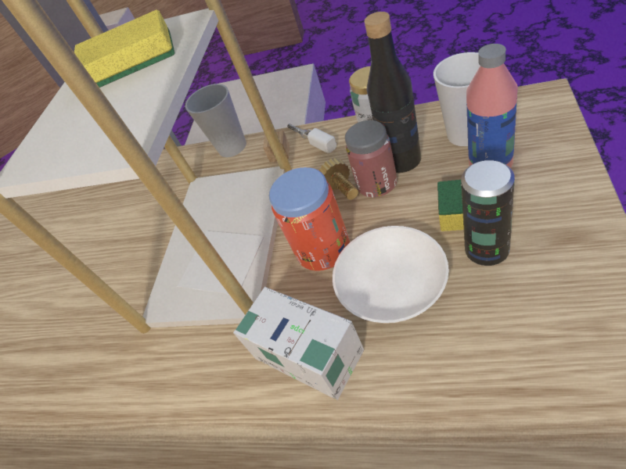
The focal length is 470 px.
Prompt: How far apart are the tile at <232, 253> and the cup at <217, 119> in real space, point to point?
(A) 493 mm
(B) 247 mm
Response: (B)

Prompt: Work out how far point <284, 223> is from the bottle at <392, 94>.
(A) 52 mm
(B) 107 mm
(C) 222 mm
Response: (C)

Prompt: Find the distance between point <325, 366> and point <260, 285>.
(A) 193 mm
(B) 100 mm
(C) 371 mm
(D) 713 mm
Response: (A)

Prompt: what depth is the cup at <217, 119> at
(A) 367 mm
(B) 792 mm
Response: (B)

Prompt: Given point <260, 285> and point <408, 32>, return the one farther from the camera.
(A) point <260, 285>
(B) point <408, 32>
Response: (B)

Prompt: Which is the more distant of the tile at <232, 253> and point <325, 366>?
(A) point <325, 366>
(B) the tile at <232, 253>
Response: (B)

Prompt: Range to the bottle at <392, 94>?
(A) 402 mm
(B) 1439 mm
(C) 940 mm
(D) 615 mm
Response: (D)

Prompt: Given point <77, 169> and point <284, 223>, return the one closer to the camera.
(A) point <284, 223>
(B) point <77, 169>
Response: (B)

